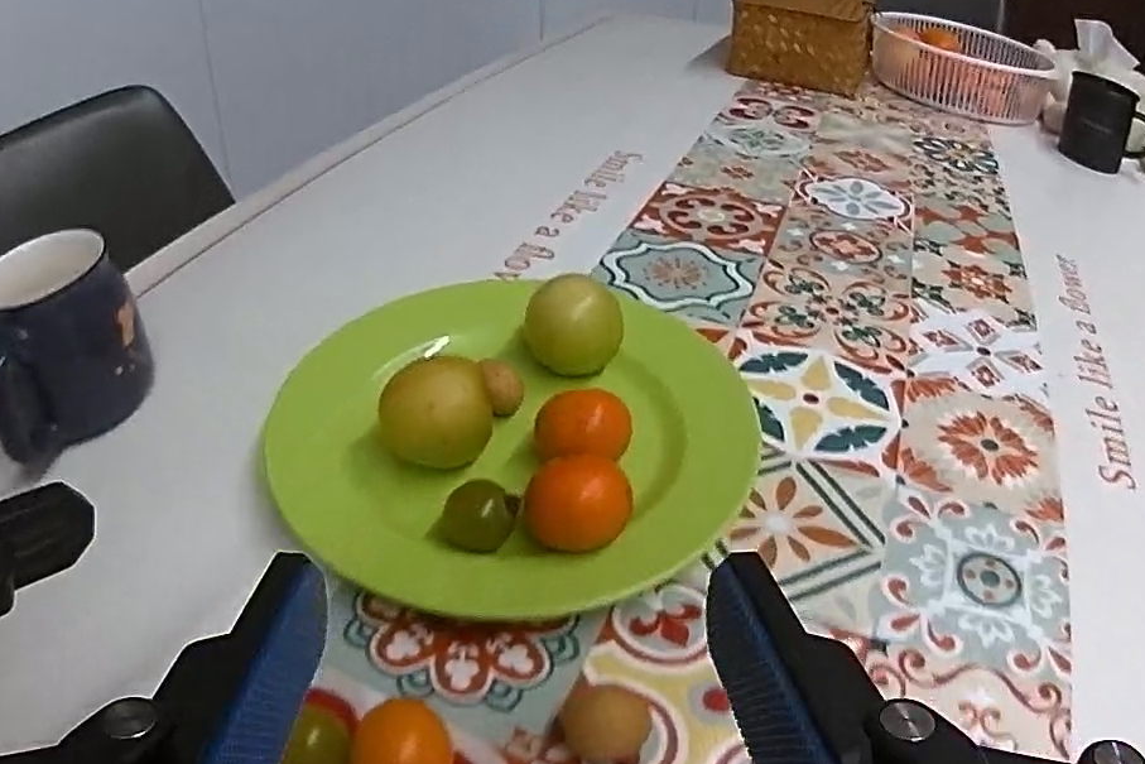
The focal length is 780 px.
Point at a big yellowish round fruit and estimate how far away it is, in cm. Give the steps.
Location: (431, 407)
Opposite edges: (378, 412), (492, 412)
Span in pixels = 492 - 378 = 114 px
True span ≈ 4.8 cm
Depth = focal length · true span / span in pixels = 780 · 4.8 / 114 = 32.8 cm
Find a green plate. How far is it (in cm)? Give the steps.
Location: (354, 504)
Opposite edges: (263, 450), (758, 450)
Span in pixels = 758 - 263 = 495 px
True span ≈ 21.4 cm
Depth = focal length · true span / span in pixels = 780 · 21.4 / 495 = 33.7 cm
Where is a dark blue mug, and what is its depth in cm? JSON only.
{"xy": [59, 322], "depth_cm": 32.5}
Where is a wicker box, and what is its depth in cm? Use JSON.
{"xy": [795, 32], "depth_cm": 79.6}
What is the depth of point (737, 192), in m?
0.581
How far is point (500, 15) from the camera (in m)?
1.795
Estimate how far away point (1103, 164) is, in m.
0.667
